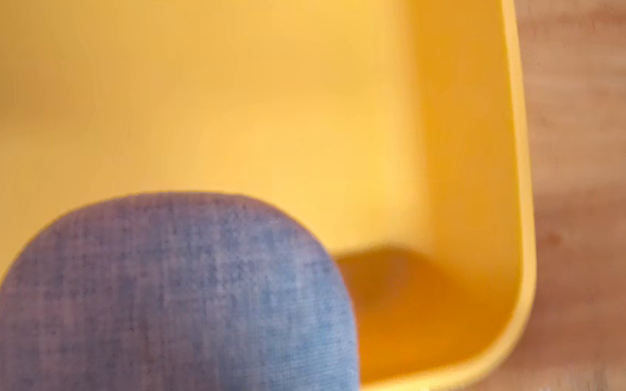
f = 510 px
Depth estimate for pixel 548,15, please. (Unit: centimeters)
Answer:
40.2 centimeters
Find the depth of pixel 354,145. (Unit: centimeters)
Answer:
31.3 centimeters
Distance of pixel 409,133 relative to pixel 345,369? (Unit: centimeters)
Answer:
26.0 centimeters
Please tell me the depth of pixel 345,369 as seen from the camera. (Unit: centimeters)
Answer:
8.1 centimeters
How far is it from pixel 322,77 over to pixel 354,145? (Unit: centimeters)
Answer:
4.1 centimeters
